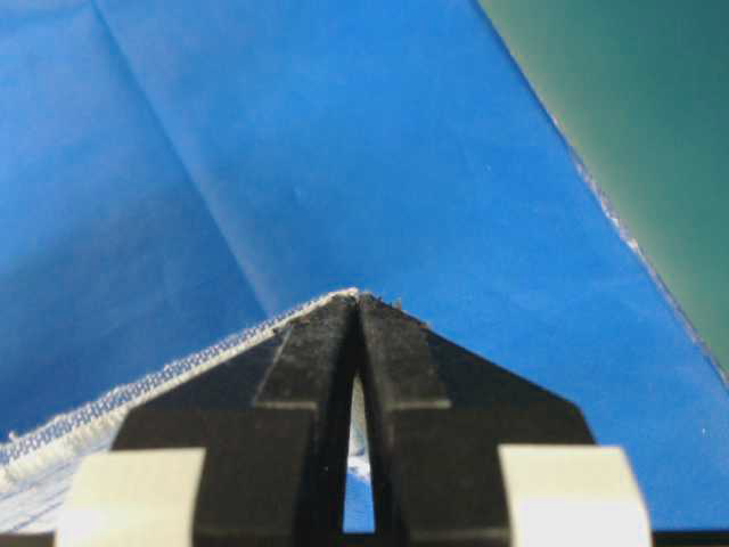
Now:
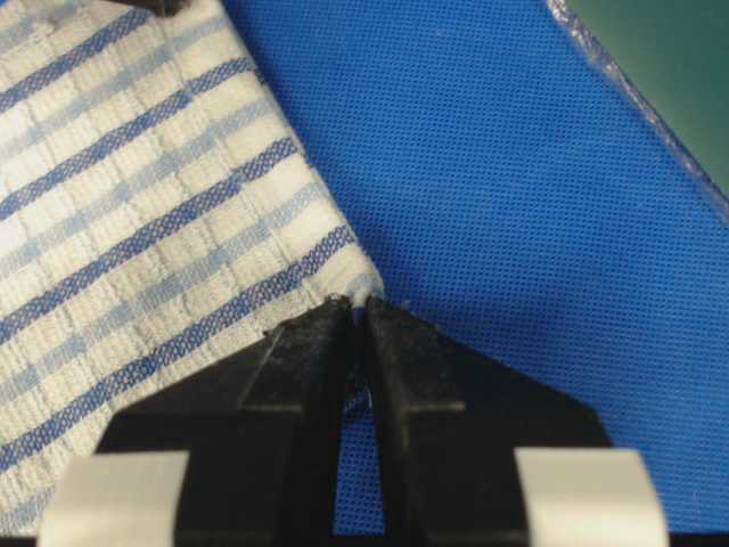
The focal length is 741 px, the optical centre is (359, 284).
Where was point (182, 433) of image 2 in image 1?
on the gripper
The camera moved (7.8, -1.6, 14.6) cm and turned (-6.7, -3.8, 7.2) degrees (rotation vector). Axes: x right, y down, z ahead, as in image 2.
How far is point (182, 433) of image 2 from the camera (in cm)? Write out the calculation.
Match in image 1: it moves with the camera, so can't triangulate
Depth ≈ 7.7 cm
